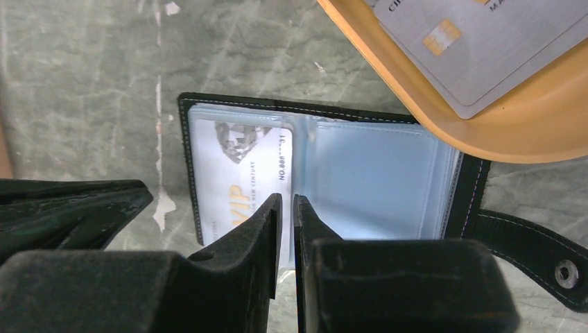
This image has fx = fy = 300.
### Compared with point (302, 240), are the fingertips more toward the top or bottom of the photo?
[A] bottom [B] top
[B]

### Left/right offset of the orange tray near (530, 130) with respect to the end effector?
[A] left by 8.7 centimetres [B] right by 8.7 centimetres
[B]

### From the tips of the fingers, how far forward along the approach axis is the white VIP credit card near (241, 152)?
2.6 centimetres

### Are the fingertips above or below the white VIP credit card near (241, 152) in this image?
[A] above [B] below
[B]

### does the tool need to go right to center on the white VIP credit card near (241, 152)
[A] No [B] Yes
[A]

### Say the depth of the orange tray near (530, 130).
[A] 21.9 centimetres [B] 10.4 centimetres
[B]

